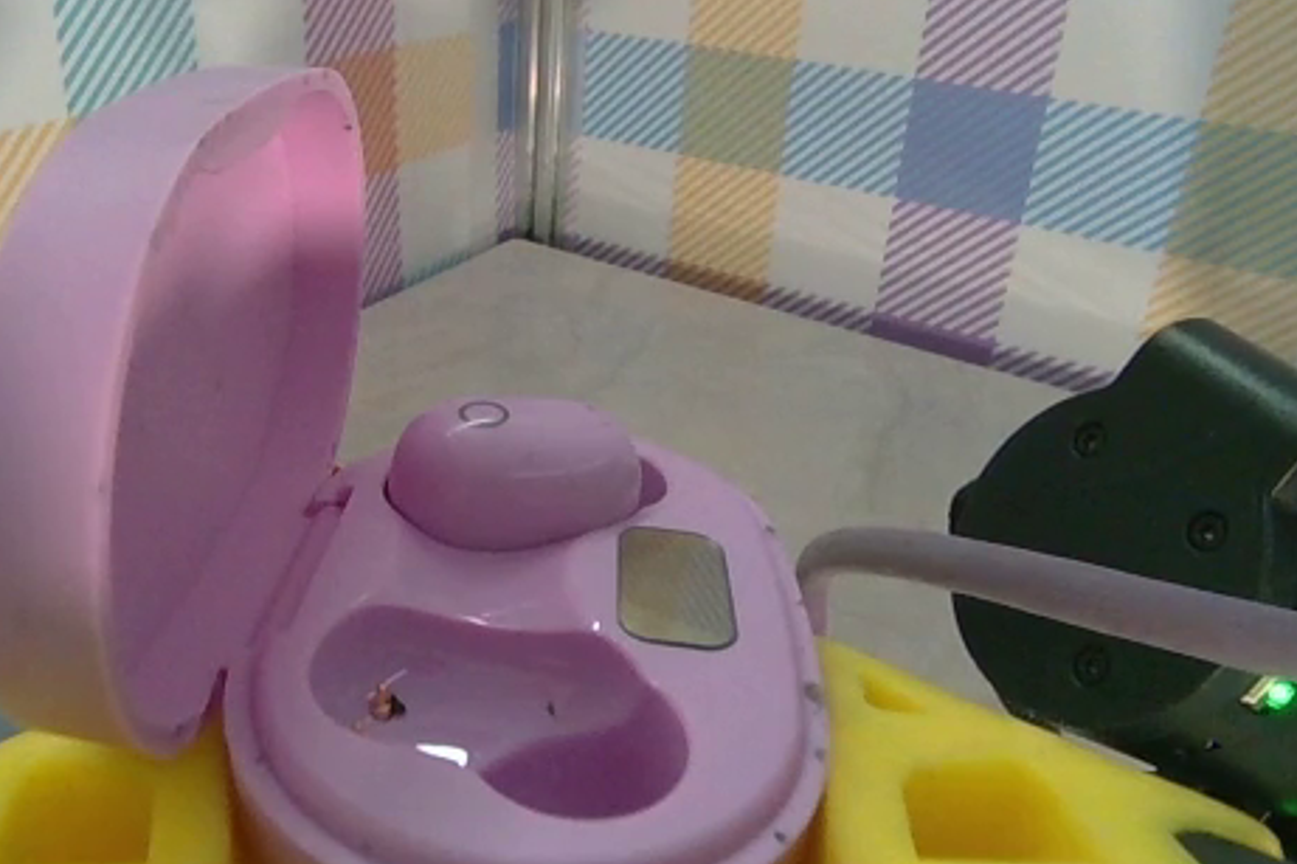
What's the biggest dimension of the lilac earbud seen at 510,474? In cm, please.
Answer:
around 2 cm
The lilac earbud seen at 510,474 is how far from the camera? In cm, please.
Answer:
around 9 cm
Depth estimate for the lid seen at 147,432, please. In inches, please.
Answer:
around 3 in
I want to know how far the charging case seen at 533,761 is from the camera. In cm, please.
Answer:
around 7 cm
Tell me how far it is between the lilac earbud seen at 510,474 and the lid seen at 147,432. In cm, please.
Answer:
around 3 cm
